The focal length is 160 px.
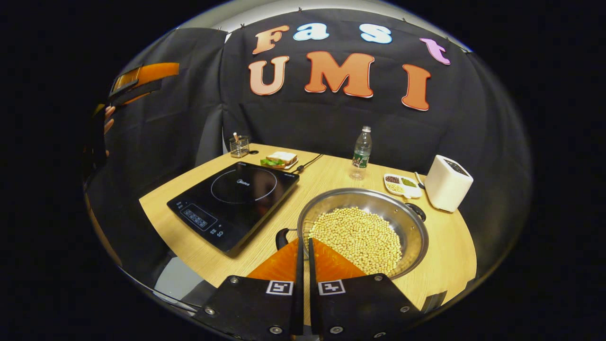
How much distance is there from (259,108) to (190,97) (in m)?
0.519

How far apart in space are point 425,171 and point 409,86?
530 mm

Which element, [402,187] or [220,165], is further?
[220,165]

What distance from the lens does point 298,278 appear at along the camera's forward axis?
0.249 ft

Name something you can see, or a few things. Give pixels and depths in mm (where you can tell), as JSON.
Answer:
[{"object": "pot", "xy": [363, 231]}, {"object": "counter", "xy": [445, 246]}, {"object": "induction cooktop", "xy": [234, 199], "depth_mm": 334}]

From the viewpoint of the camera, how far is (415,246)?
19.3cm

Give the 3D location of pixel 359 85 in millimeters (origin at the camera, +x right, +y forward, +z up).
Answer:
(277, 599, 502)

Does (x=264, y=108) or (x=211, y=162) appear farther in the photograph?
(x=264, y=108)

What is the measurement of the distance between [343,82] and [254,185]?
0.690m

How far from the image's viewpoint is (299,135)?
85.5cm

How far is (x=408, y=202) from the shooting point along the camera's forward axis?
1.364 feet

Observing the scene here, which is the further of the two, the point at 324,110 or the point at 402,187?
the point at 324,110

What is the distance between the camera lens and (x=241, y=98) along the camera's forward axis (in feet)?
2.635

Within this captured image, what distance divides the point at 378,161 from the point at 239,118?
90.1cm

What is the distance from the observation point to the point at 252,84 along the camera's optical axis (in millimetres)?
735

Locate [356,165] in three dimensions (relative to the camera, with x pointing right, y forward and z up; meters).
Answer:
(0.194, 0.540, 0.037)

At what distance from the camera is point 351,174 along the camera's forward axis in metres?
0.570

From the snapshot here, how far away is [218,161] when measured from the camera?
0.632 metres
